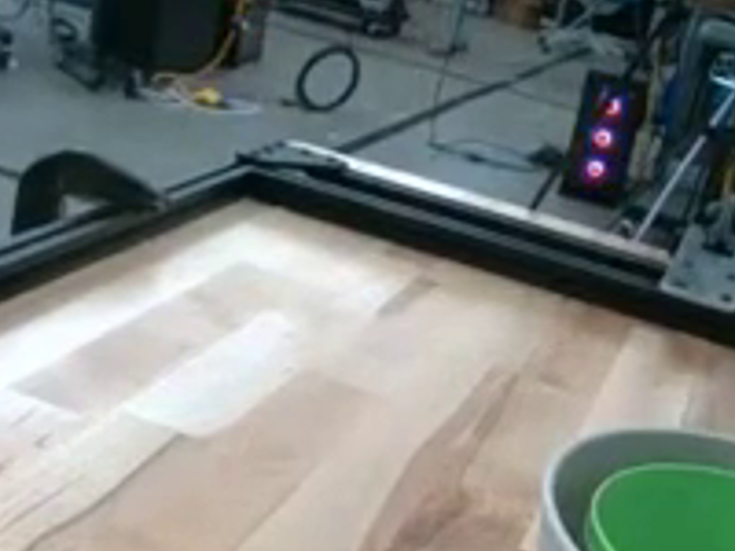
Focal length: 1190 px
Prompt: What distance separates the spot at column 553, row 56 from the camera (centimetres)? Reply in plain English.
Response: The distance between the lens and the spot at column 553, row 56 is 468.0cm.

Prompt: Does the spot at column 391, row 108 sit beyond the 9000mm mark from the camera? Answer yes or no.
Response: No

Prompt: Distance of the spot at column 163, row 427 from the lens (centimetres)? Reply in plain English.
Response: The camera sees the spot at column 163, row 427 at a depth of 52.3cm.

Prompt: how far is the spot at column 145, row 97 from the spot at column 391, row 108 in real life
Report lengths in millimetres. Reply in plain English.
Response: The spot at column 145, row 97 lies at a distance from the spot at column 391, row 108 of about 820mm.

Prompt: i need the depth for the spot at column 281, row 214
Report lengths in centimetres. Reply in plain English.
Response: The spot at column 281, row 214 lies at roughly 84.3cm from the camera.

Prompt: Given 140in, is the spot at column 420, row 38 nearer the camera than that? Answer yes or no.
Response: No

